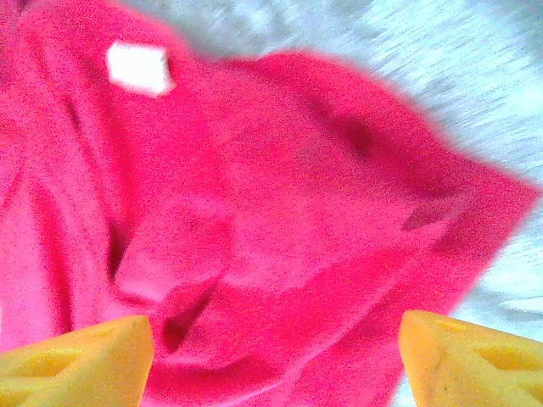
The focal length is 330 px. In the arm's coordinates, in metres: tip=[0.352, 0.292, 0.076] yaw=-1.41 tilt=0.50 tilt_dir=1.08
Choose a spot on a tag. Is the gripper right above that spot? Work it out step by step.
Tag: at (137, 67)
Where the gripper would land: (317, 278)
Offset right in the picture ≈ -0.084 m
Offset up in the picture ≈ 0.090 m
Picture right, in the arm's axes = (cos(yaw), sin(yaw)) = (cos(-1.41), sin(-1.41)) = (0.160, -0.987)
Picture up, in the arm's axes = (-sin(yaw), cos(yaw)) = (0.987, 0.160)
Move = offset right · picture right + offset up · picture up = -0.084 · (0.160, -0.987) + 0.090 · (0.987, 0.160) = (0.075, 0.097) m
Target = tip + move = (0.352, 0.292) + (0.075, 0.097) = (0.427, 0.389) m
Length of the move = √(0.075² + 0.097²) = 0.123 m
Lined up (within 0.02 m)? 0.123 ≥ 0.02, so no
